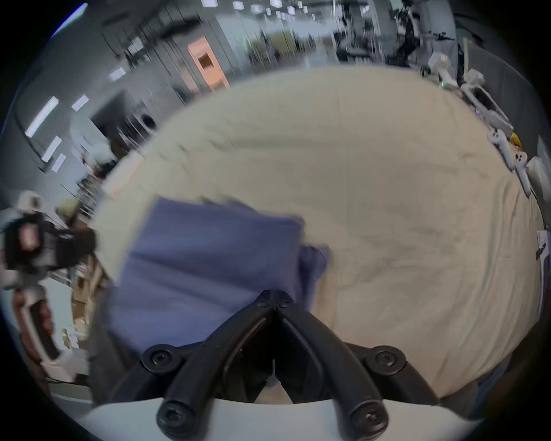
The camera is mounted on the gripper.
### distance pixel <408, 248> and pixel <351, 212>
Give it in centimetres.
6.9 centimetres

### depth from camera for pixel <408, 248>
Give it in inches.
4.7 inches

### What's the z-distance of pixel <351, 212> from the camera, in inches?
6.1 inches

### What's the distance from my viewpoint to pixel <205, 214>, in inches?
7.6 inches

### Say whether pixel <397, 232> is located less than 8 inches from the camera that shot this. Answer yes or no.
yes

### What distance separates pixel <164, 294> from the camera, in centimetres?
15.2 centimetres

